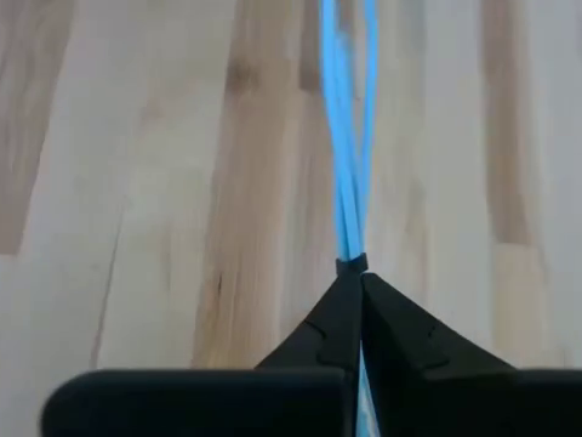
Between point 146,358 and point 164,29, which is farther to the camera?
point 164,29

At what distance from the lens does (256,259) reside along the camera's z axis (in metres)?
0.222

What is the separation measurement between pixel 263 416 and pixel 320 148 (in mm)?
214

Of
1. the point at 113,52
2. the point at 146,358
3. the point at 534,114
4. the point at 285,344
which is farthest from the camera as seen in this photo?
the point at 534,114

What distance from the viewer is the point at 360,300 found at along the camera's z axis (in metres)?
0.087

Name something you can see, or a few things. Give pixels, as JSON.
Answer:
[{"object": "thin light-blue USB cable", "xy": [343, 145]}]

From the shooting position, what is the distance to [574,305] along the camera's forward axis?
0.244 metres

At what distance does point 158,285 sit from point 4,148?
105mm

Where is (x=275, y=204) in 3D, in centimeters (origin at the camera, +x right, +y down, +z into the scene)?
(-0.8, -0.8, 23.0)

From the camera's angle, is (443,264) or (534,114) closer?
(443,264)

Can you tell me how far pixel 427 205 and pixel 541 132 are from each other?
11.0 cm

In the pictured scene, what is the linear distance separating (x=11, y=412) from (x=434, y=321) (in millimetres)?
205

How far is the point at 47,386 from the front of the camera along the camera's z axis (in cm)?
19.5

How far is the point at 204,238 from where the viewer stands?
220mm

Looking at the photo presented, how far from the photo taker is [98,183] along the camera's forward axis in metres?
0.219

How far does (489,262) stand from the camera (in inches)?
9.52

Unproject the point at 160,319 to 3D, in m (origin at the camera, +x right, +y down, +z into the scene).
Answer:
(-0.066, 0.051, 0.208)

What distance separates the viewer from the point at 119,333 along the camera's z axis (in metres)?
0.204
